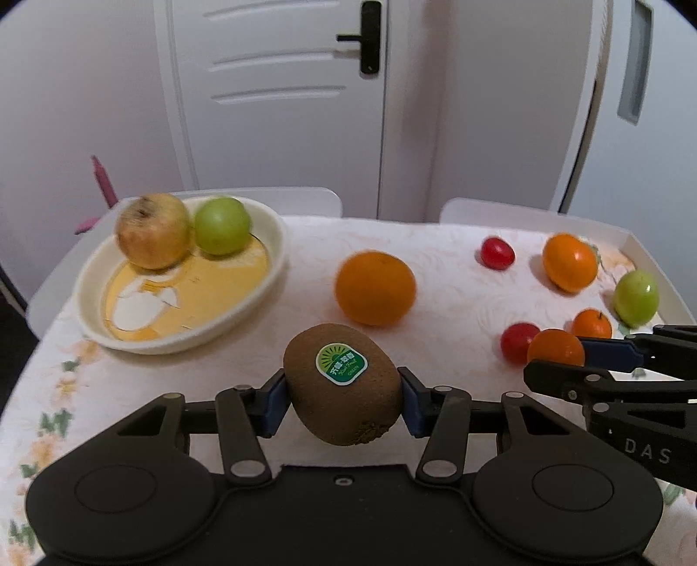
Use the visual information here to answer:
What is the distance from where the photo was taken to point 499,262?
273mm

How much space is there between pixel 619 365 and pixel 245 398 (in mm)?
195

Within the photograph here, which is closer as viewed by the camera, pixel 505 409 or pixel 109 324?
pixel 505 409

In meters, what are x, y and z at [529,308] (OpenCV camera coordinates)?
(0.161, 0.005, 0.249)

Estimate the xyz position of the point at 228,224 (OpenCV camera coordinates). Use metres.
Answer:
(-0.098, -0.065, 0.256)

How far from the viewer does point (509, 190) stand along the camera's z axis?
1.638ft

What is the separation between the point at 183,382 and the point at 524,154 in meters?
0.544

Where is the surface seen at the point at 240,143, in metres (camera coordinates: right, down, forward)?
(-0.389, -0.597, 1.070)

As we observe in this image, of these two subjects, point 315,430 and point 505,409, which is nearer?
point 505,409

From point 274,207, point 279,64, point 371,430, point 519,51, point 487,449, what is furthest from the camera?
point 279,64

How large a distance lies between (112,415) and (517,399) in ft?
0.764

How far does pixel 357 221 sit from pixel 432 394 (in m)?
0.247

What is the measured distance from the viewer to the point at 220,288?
0.828 feet

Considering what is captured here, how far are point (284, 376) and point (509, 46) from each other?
0.639m

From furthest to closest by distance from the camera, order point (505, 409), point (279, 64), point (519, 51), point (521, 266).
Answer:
point (279, 64) → point (519, 51) → point (521, 266) → point (505, 409)

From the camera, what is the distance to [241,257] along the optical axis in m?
0.282

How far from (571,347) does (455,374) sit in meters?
0.082

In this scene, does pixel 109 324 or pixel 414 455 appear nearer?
pixel 414 455

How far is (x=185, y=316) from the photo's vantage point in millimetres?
229

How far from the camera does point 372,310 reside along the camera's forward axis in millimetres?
212

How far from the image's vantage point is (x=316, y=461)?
0.535ft

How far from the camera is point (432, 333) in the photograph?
0.229m

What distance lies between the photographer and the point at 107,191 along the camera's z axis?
0.401 meters
